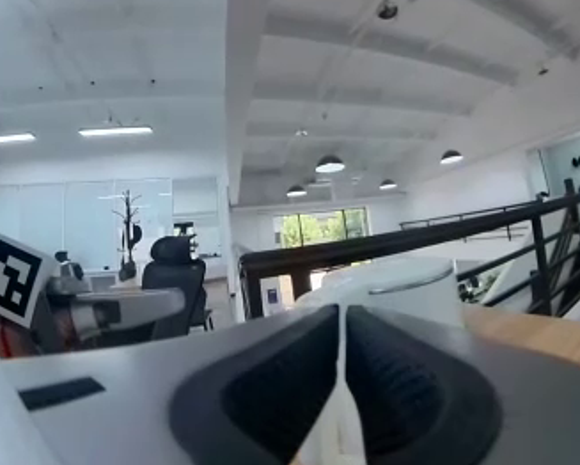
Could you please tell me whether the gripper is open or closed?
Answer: The gripper looks closed or nearly closed, with its two fingertips almost touching.
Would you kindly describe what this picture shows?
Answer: It shows a bright, white-walled office seen past two dark gripper fingers, with a black office chair, a coat stand, a dark railing, hanging lamps and a window with greenery outside.
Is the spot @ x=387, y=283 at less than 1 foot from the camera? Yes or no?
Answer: Yes.
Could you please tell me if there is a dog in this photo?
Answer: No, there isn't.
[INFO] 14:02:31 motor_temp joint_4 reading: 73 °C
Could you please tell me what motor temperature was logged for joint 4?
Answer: 73 °C
